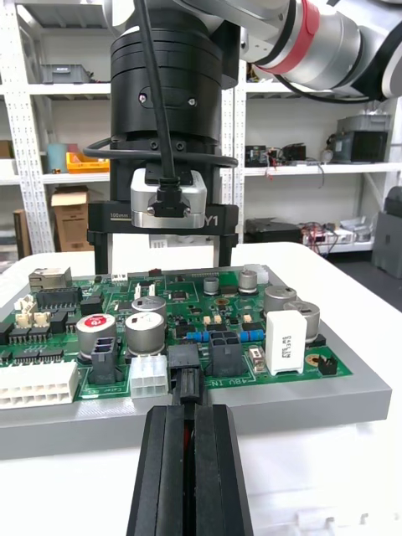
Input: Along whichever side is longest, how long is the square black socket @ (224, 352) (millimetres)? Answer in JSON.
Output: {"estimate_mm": 20}
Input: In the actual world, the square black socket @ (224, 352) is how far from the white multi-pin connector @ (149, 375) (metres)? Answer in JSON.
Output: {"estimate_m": 0.034}
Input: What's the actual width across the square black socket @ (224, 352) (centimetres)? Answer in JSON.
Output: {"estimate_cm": 1.4}
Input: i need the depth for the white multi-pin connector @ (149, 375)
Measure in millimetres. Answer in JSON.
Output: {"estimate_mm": 134}
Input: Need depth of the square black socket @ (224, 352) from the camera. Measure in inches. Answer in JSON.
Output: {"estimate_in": 5.7}
